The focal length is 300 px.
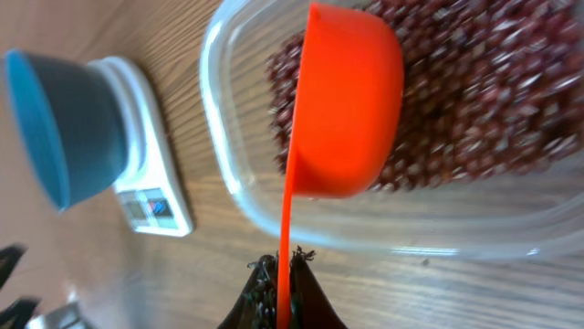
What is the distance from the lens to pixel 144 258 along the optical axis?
47.1cm

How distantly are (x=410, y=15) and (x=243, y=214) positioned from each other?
211 millimetres

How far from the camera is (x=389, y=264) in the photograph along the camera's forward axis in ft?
0.630

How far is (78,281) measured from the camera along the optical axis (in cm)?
85.7

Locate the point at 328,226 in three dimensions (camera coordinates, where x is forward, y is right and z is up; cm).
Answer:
(21.7, 2.8, -4.6)

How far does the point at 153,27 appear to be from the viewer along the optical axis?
12.08 inches

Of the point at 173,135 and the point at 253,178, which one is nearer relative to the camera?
the point at 253,178

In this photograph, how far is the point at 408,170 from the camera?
0.449 feet

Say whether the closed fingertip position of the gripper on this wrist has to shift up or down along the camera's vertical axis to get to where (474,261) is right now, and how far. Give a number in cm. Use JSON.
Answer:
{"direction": "down", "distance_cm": 1.8}

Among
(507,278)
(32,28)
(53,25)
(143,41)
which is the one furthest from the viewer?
(32,28)

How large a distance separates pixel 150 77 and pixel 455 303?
351mm

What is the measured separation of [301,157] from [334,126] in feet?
0.048

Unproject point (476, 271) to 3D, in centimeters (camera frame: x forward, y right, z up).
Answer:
(15.8, 10.1, -5.9)

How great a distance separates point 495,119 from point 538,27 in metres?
0.034

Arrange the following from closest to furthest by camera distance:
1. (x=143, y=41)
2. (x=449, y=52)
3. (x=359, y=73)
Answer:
(x=359, y=73) → (x=449, y=52) → (x=143, y=41)

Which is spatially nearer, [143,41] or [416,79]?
[416,79]

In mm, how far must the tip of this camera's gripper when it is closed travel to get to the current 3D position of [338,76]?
65

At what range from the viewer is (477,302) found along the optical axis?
162mm

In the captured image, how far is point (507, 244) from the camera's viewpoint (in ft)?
0.480

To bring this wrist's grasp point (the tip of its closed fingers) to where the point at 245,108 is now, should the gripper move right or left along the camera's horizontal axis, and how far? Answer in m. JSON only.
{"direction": "left", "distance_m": 0.036}

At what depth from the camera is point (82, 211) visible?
658 mm

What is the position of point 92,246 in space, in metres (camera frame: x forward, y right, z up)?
(0.667, -0.447, -0.189)

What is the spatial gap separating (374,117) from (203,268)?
31.8 centimetres

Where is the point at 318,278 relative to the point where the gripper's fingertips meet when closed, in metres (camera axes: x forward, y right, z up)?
(0.141, 0.023, -0.057)

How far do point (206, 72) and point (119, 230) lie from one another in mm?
483

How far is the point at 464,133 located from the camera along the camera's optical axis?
0.125 m

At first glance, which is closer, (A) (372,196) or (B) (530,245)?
(B) (530,245)
